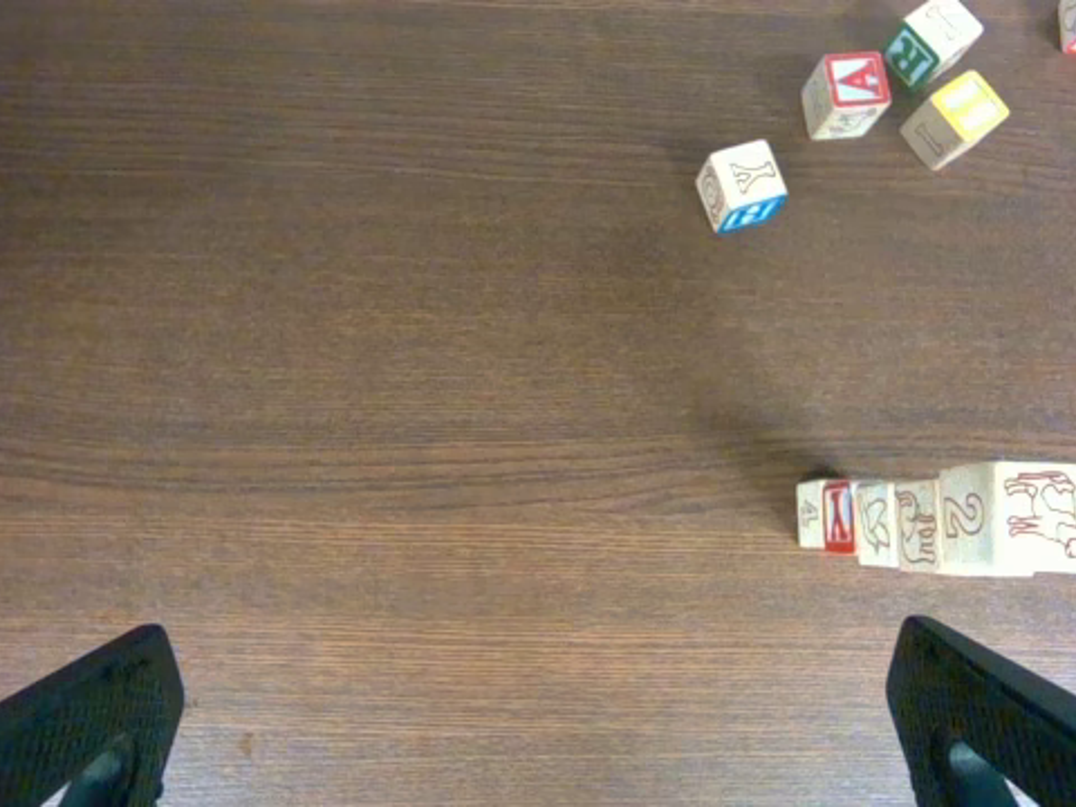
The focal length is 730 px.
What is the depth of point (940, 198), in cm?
38.5
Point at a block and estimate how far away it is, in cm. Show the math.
Position in the image: (740, 180)
Edges: (701, 200), (778, 174)
Apparent span = sqrt((778 - 701)^2 + (200 - 174)^2) = 81 px
Real span: about 3.8 cm
Distance = focal length * real span / apparent span = 730 * 3.8 / 81 = 34.2 cm
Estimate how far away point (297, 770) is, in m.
0.324
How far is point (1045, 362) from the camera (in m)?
0.369
